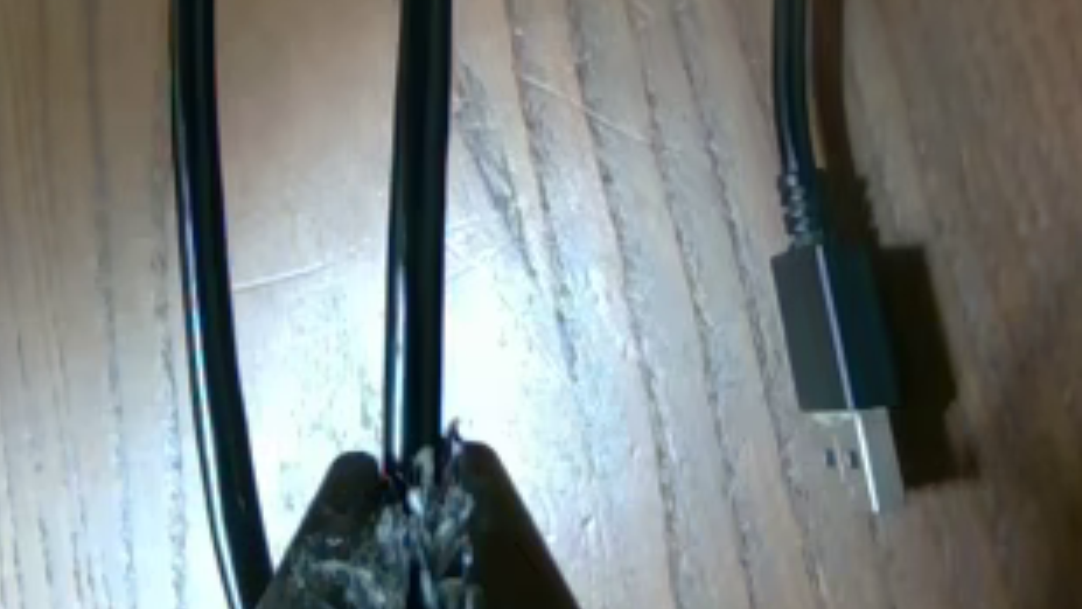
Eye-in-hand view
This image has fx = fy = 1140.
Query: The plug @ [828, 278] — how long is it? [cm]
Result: 3.5 cm.
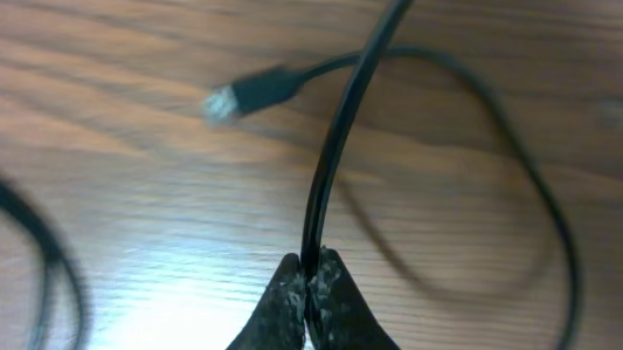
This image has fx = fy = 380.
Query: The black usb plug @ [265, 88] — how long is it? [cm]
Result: 4.7 cm.
